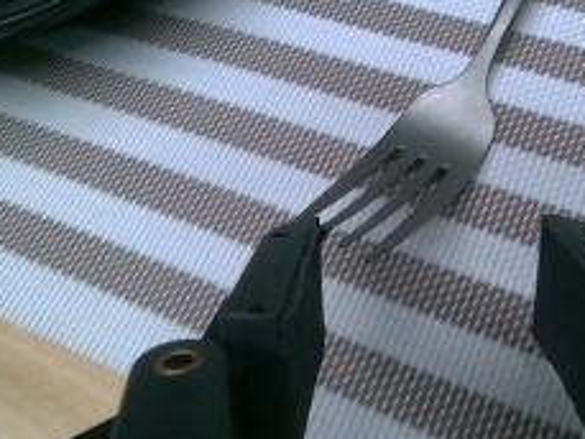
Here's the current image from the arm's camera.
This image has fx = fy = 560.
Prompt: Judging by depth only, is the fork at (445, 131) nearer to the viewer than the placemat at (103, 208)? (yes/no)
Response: yes

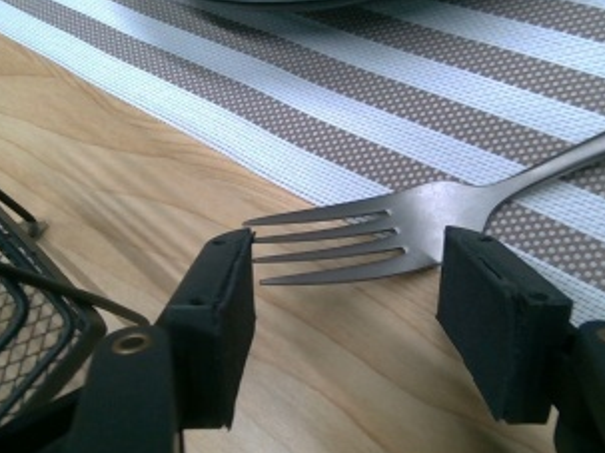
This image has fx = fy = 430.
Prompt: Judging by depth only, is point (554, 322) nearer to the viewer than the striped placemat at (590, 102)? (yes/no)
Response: yes

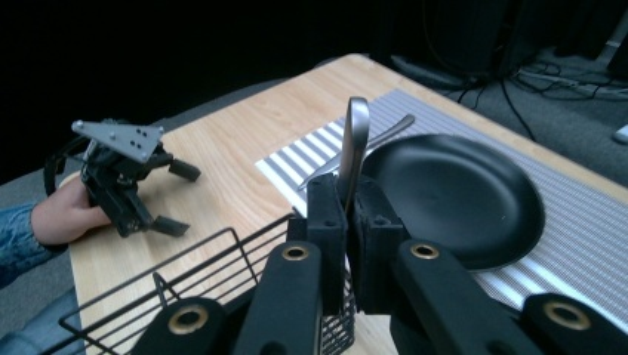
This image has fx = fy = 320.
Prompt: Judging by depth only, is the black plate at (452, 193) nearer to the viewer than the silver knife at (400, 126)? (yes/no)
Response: yes

